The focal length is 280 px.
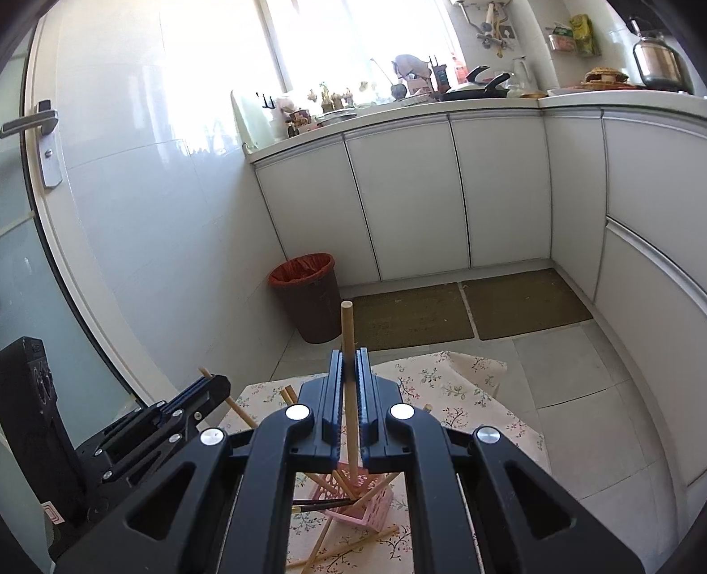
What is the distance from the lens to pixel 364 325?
1.108 metres

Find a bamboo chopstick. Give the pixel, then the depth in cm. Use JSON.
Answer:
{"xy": [349, 354], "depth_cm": 12.1}

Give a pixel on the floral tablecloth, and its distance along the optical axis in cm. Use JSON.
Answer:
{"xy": [467, 398], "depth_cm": 41.4}

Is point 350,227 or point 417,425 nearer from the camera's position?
point 417,425

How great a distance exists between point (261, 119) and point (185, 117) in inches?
20.30

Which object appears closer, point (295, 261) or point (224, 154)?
point (224, 154)

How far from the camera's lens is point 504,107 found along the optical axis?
29.04 inches

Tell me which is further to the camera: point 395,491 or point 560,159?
point 560,159

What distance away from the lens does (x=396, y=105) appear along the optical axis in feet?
4.100

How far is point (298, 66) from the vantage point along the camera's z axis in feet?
4.147

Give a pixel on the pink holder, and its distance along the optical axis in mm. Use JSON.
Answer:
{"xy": [360, 520], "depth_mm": 213}

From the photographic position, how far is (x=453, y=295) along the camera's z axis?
1.121 meters

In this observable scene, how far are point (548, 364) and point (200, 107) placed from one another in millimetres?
1417

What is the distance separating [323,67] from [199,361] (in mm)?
1648

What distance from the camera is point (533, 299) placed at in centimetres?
93.3

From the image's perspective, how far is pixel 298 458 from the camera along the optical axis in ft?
0.222

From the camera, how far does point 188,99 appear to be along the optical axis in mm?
631

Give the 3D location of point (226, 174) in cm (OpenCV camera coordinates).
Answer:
(-44.8, -40.1, 84.7)

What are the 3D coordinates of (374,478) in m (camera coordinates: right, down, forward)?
(0.025, 0.222, 0.264)

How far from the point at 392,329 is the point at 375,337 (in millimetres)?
73
